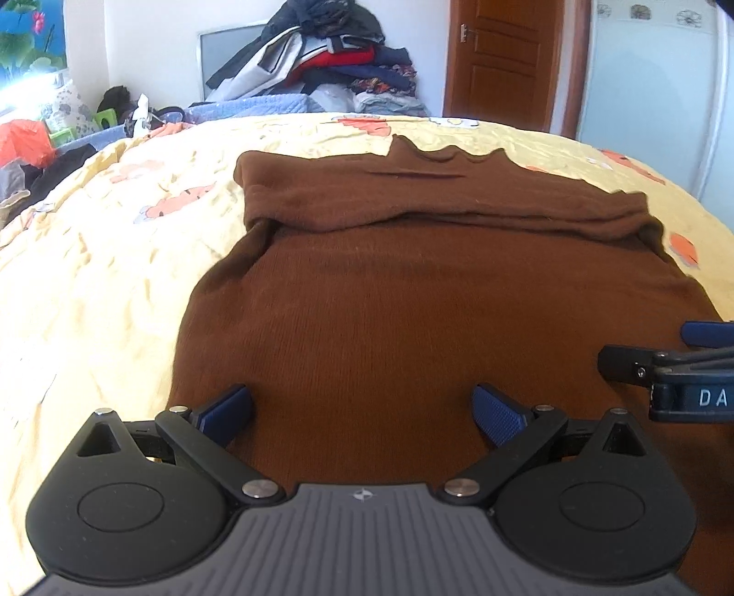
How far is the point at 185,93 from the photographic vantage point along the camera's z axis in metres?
2.037

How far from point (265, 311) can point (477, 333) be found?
114mm

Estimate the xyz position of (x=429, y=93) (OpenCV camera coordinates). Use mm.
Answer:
(490, -1524, 2098)

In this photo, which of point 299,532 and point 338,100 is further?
point 338,100

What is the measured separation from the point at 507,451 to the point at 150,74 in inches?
122.83

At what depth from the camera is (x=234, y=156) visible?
41.0 cm

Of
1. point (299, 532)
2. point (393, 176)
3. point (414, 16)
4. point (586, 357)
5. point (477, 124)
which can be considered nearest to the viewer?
point (299, 532)

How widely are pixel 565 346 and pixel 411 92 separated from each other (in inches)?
85.96

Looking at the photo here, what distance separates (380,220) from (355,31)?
6.157 feet

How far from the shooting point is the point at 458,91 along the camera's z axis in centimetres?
205.3

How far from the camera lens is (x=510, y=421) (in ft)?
0.321

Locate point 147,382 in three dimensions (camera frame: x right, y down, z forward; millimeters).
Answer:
(-109, 39, 147)

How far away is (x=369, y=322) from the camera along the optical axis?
0.178 meters

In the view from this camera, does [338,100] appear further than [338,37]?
Yes

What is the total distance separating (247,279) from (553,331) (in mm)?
184

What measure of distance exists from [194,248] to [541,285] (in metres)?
0.249

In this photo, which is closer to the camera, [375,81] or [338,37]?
[338,37]

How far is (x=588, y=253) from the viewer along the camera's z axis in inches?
9.29

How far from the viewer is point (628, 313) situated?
0.182m

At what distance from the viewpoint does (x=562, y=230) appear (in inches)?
10.18

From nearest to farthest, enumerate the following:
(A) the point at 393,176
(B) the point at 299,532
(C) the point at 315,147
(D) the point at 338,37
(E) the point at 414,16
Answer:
1. (B) the point at 299,532
2. (A) the point at 393,176
3. (C) the point at 315,147
4. (D) the point at 338,37
5. (E) the point at 414,16

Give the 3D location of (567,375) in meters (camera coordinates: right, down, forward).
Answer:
(0.105, 0.036, 0.149)

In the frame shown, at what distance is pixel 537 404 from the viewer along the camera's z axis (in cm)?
13.9
